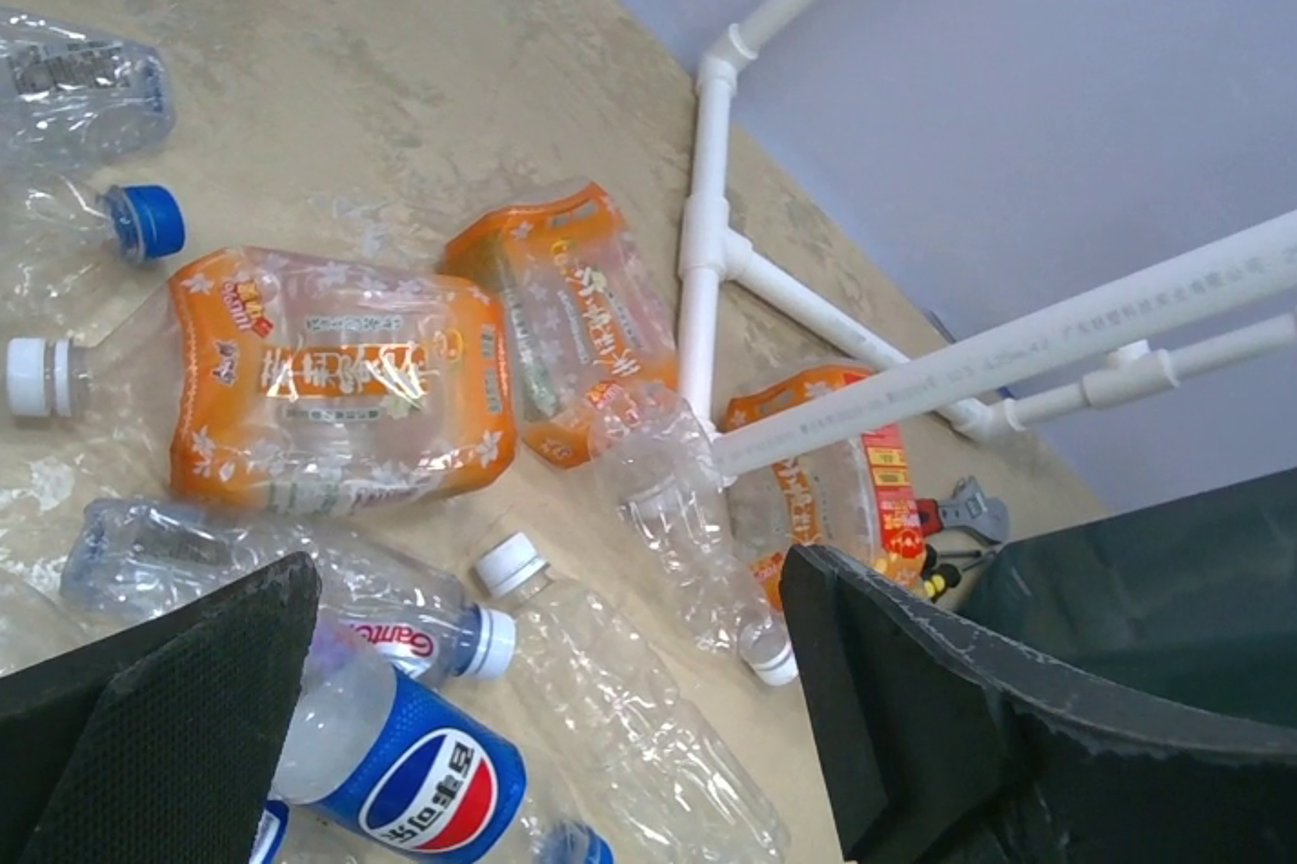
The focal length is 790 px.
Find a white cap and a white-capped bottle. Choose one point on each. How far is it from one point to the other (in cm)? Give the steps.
White cap: at (510, 564), depth ≈ 38.0 cm
White-capped bottle: at (595, 686), depth ≈ 40.7 cm
Difference in the image plane ≈ 7.9 cm
Depth difference = 40.7 − 38.0 = 2.7 cm
Distance = √(difference in the image plane² + depth difference²) = √(7.9² + 2.7²) = 8.3 cm
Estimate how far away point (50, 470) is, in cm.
30.7
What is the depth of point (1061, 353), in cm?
31.4
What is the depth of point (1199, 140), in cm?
59.7
